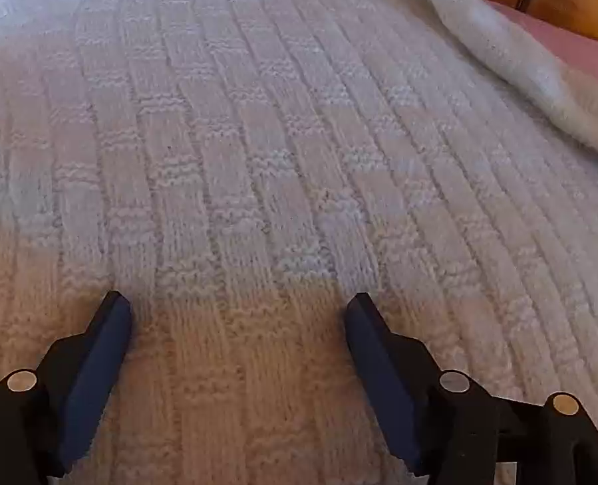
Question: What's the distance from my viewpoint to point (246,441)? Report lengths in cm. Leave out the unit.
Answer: 10.1

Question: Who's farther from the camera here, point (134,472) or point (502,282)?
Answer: point (502,282)

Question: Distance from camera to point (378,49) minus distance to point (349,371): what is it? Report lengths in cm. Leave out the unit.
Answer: 9.2

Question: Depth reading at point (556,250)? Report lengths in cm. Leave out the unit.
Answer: 15.5

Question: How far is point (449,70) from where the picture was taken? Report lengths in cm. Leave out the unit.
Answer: 21.4

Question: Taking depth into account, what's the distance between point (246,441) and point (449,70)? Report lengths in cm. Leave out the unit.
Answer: 21.6

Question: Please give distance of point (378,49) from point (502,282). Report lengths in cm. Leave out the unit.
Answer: 14.3

